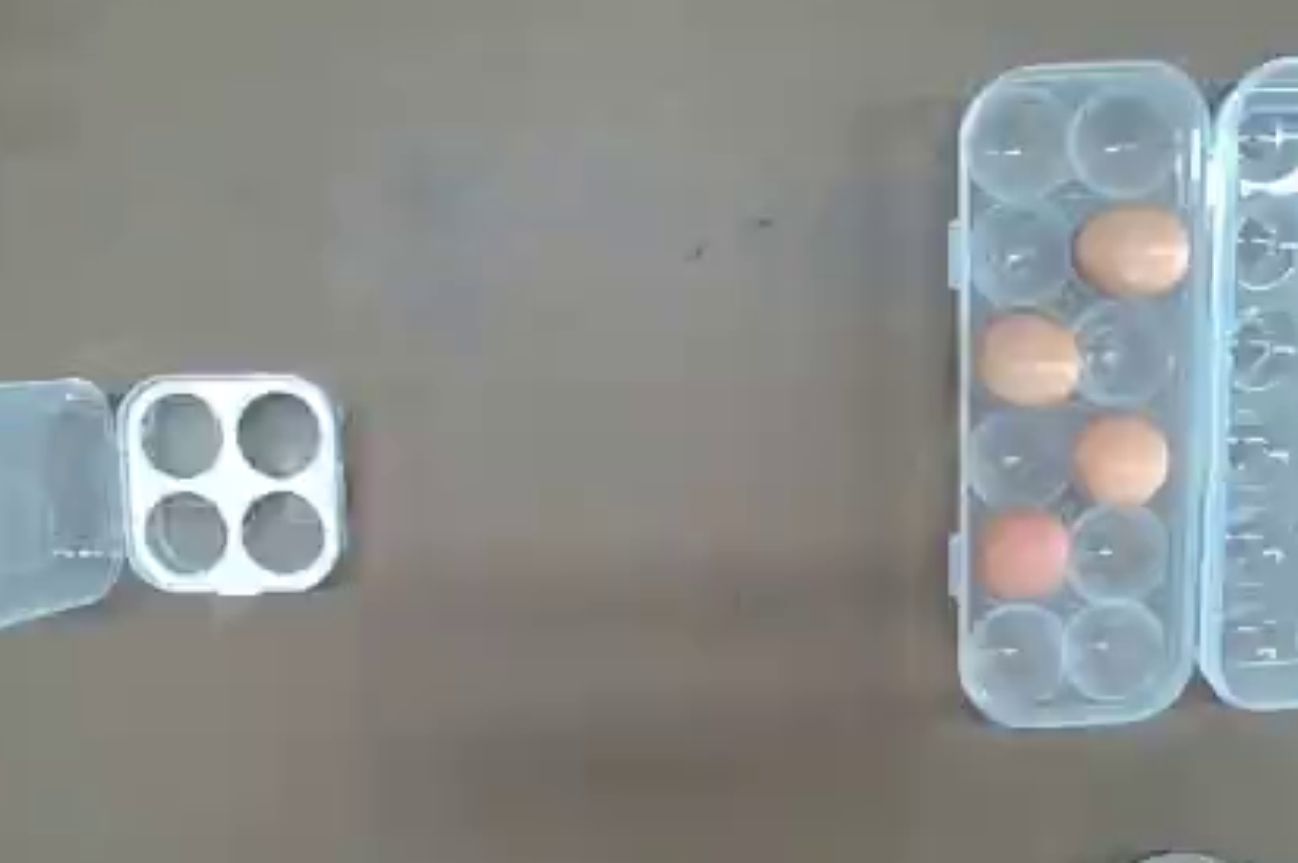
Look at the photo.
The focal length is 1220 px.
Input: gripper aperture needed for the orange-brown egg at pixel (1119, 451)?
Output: For the orange-brown egg at pixel (1119, 451), the width is 1.6 inches.
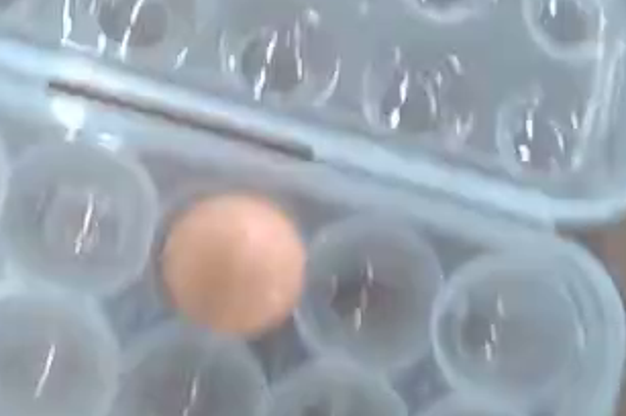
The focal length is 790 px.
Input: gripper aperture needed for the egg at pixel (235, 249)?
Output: For the egg at pixel (235, 249), the width is 1.6 inches.
